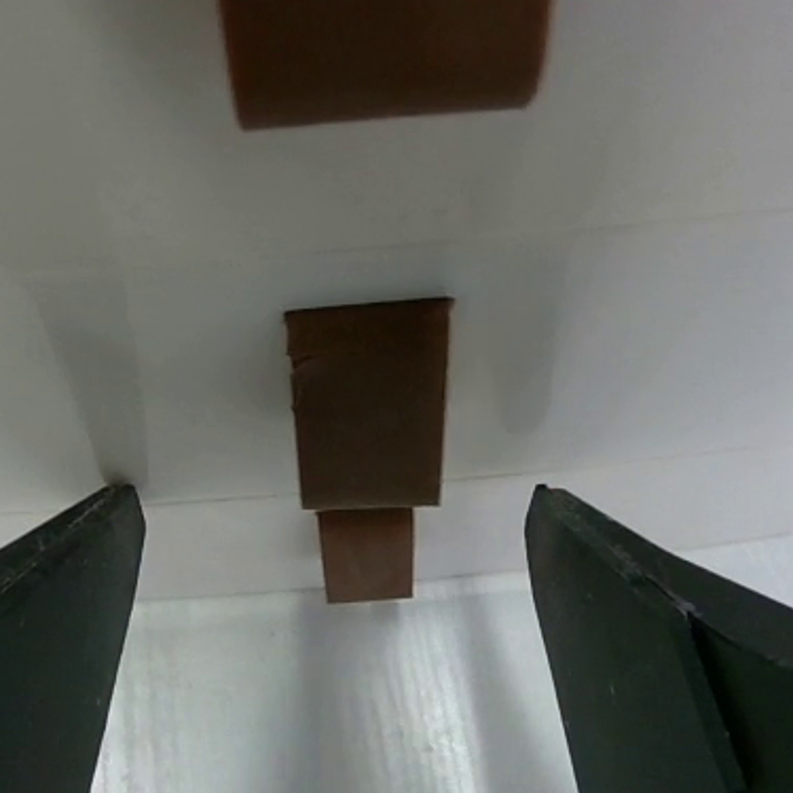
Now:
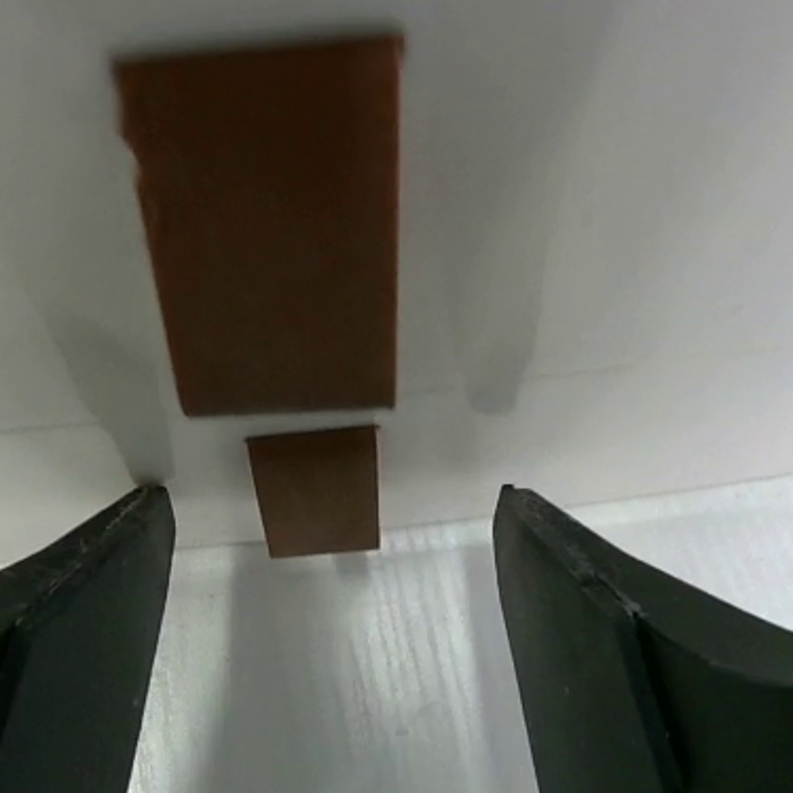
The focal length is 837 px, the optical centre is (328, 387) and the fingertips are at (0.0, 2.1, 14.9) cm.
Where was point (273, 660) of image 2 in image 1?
[322, 687]
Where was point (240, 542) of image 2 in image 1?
[297, 589]
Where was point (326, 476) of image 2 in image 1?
[375, 541]
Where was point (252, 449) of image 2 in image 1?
[321, 519]
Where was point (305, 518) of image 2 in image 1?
[358, 575]
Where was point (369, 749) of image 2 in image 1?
[400, 761]
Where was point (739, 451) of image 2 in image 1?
[708, 517]
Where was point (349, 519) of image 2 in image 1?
[391, 575]
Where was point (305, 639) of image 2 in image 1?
[348, 670]
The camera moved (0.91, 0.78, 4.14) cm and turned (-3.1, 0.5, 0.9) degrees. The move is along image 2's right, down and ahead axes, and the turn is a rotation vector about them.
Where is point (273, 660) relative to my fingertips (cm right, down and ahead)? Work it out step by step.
Match in image 1: (322, 687)
Lens distortion: small
Corrected for the turn = (322, 687) rotated by (3.1, -0.5, -0.9) degrees = (319, 637)
Parallax in x = 319 - 273 = 46 px
Pixels from centre = 319 - 328 = -9 px
Depth = (focal length * move right - pixels from centre * move ahead) / parallax = (837 * 0.91 - (-9) * 4.14) / 46 = (761.67 - (-37.26)) / 46 = 798.93 / 46 = 17.4 cm
Right of the camera = (x - centre x) * depth / focal length = (273 - 328) * 17.4 / 837 = -1.1 cm
Down from the camera = (y - centre y) * depth / focal length = (660 - 387) * 17.4 / 837 = 5.7 cm
From the fingertips = (right, down, depth) - fingertips = (-1.1, 5.7, 17.4) - (0.0, 2.1, 14.9) = (-1.1, 3.6, 2.5) cm
If I closed now, would that point be between the fingertips? no
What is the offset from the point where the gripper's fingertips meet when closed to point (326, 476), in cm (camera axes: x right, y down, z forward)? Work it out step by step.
Match in image 1: (375, 541)
Lens distortion: small
Corrected for the turn = (375, 541) rotated by (3.1, -0.5, -0.9) degrees = (369, 494)
Parallax in x = 369 - 326 = 43 px
Pixels from centre = 369 - 328 = 41 px
Depth = (focal length * move right - pixels from centre * move ahead) / parallax = (837 * 0.91 - 41 * 4.14) / 43 = (761.67 - 169.74) / 43 = 591.93 / 43 = 13.8 cm
Right of the camera = (x - centre x) * depth / focal length = (326 - 328) * 13.8 / 837 = 0.0 cm
Down from the camera = (y - centre y) * depth / focal length = (476 - 387) * 13.8 / 837 = 1.5 cm
From the fingertips = (right, down, depth) - fingertips = (0.0, 1.5, 13.8) - (0.0, 2.1, 14.9) = (0.0, -0.6, -1.1) cm
If I closed now, would that point be between the fingertips? maybe
